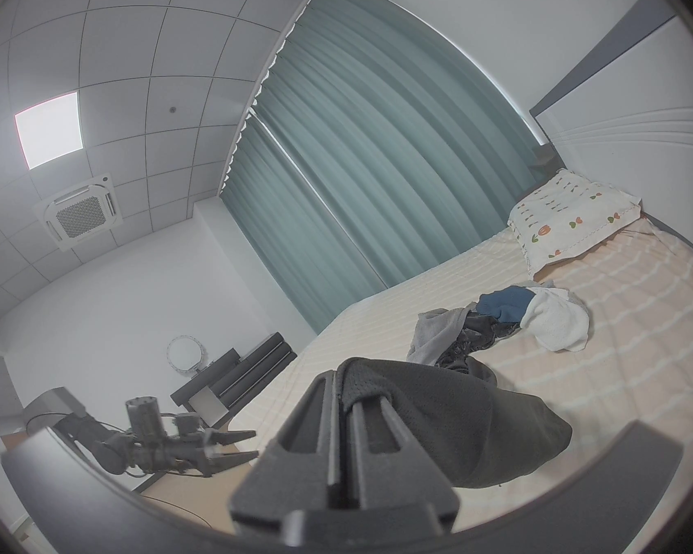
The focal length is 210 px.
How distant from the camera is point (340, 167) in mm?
1728

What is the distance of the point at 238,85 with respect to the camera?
1.493 m

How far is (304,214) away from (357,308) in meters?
1.175

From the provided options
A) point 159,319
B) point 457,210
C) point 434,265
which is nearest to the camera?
point 457,210

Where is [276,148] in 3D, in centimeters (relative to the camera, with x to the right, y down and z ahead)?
(-75.5, -138.6, 198.1)

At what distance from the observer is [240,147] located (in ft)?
7.412

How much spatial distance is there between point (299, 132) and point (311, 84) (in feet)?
1.553

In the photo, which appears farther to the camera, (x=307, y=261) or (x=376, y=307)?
(x=307, y=261)

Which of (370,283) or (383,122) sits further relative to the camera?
(370,283)

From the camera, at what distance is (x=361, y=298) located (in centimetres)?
236.6

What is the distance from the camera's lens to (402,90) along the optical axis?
3.808ft

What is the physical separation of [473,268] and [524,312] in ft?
2.008

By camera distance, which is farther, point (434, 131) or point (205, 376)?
point (205, 376)

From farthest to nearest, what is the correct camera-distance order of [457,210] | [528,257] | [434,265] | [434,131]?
[434,265] → [457,210] → [434,131] → [528,257]

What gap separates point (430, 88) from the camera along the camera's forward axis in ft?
3.511

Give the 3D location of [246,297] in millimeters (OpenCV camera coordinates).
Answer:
(-1482, 318, 2951)

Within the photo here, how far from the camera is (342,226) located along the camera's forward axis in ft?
6.680

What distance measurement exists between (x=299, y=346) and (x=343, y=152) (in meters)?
2.613

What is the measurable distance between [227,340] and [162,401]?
1.256 meters

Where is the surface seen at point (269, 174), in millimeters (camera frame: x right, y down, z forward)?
(-893, -1193, 2210)

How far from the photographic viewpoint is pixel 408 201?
1578 millimetres

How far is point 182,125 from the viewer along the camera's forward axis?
1.457 m

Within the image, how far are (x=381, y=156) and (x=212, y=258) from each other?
2.887m
